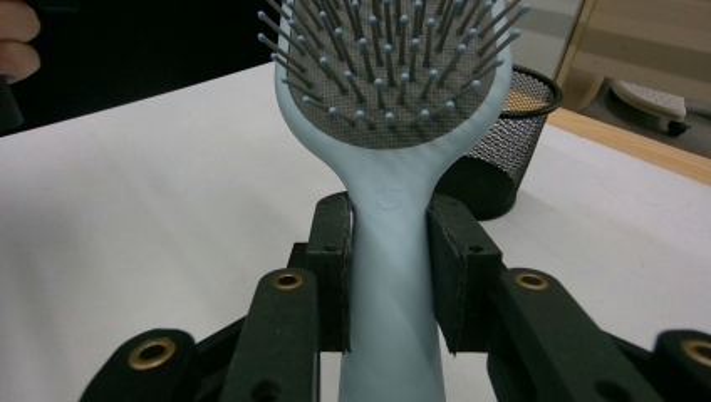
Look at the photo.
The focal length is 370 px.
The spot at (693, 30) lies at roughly 41 in from the camera.
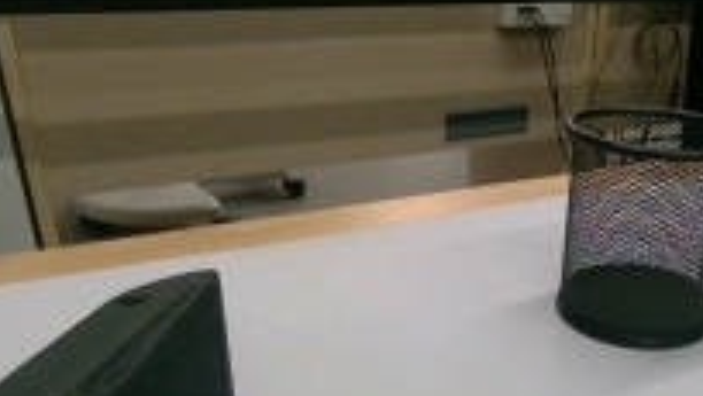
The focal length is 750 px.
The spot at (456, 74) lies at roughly 64 in from the camera.
